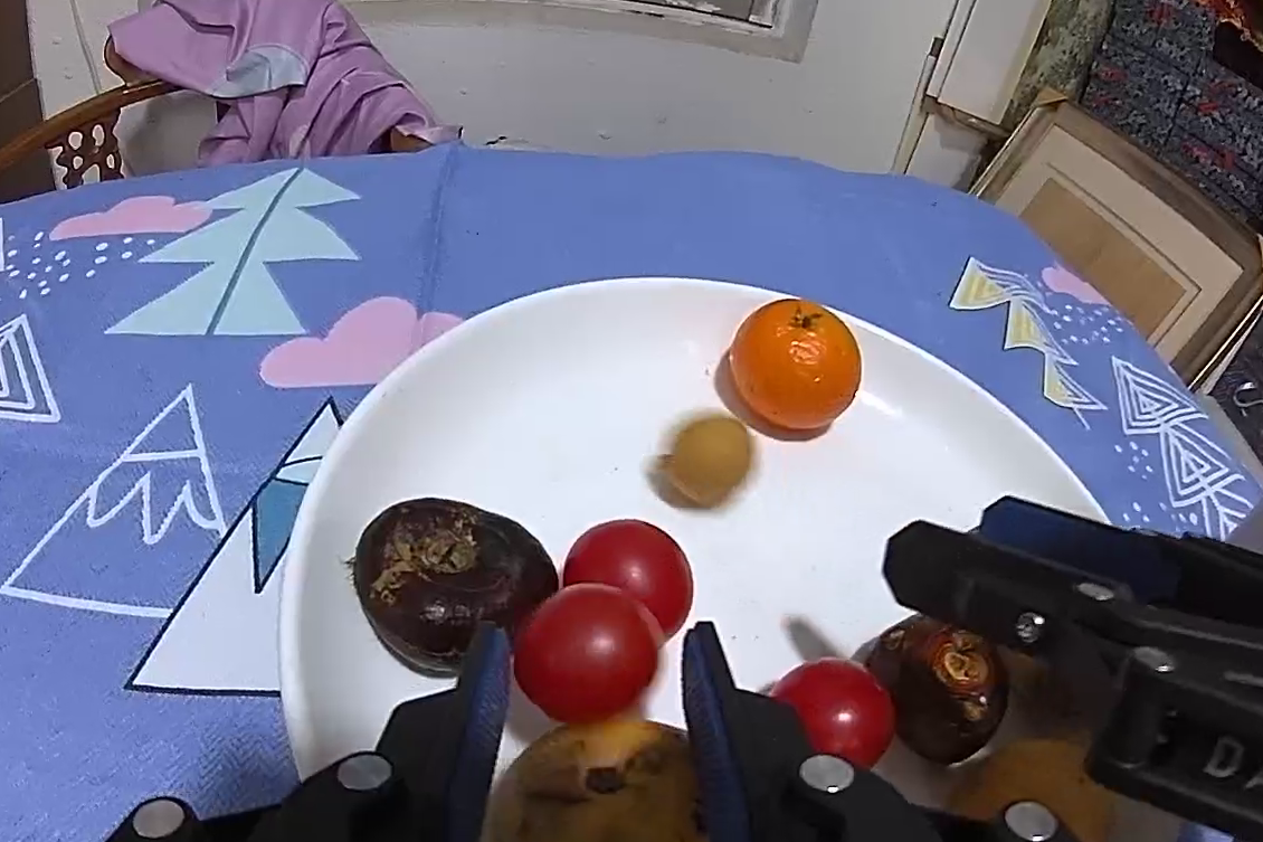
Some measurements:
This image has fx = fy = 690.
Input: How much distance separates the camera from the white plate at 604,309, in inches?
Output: 9.0 inches.
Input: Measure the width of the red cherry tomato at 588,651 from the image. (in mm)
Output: 28 millimeters.
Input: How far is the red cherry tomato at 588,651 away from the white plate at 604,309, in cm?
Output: 13.3 centimeters.
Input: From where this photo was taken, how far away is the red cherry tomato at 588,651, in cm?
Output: 13.2 centimeters.
